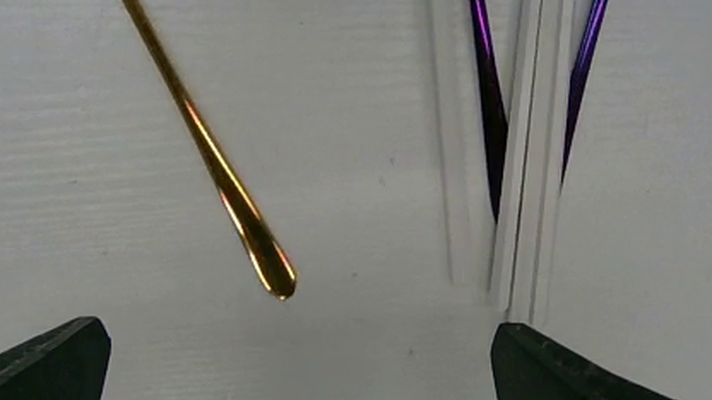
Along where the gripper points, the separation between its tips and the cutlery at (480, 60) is 0.12 m.
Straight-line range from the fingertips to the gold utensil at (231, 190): 0.10 m.
